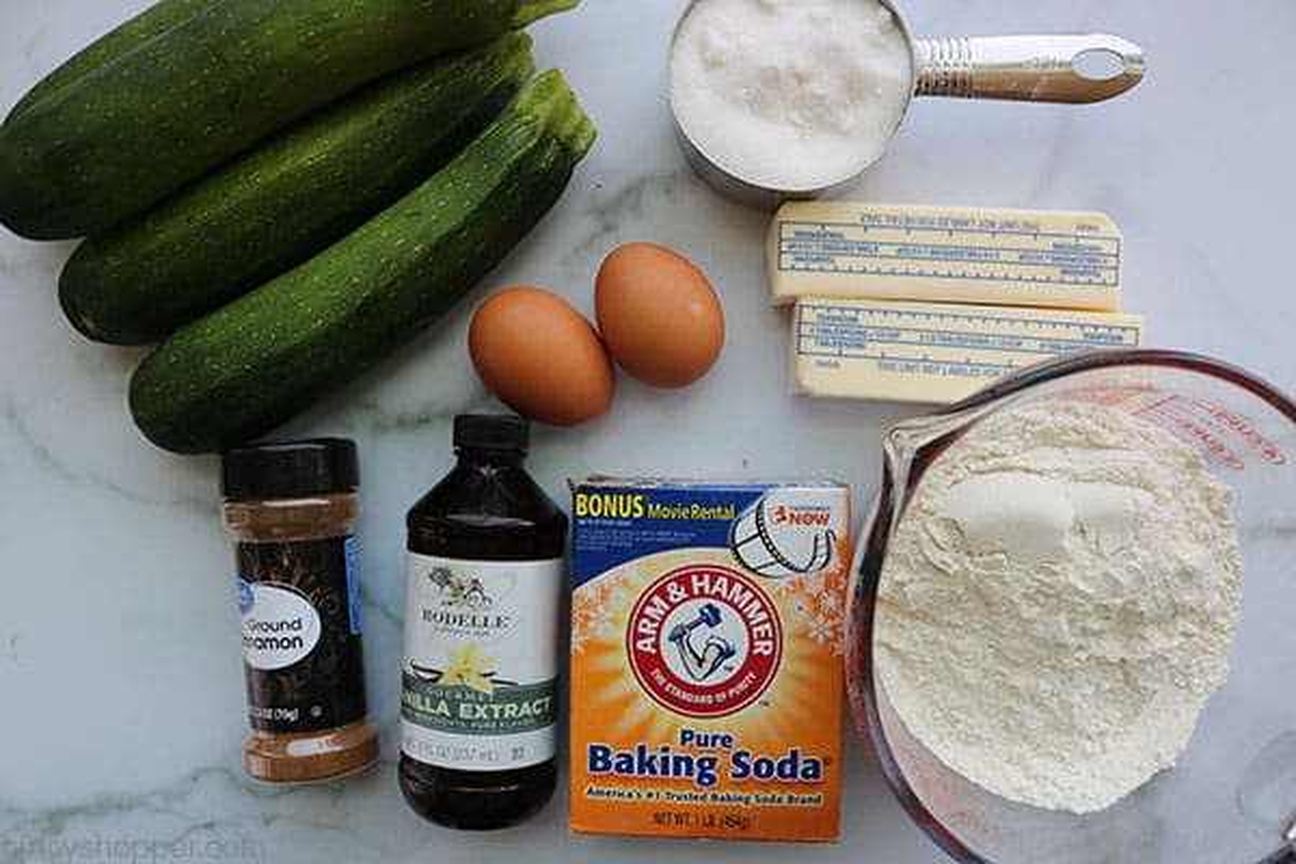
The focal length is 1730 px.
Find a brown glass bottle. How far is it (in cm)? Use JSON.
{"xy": [482, 636], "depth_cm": 58.0}
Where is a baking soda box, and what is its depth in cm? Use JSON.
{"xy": [709, 659], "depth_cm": 58.8}
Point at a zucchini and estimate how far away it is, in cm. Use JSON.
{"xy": [288, 197], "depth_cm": 59.1}
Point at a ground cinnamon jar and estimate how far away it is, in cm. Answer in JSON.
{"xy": [299, 608], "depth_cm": 59.2}
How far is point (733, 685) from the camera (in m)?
0.589
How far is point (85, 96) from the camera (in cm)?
57.2
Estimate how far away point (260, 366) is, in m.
0.588
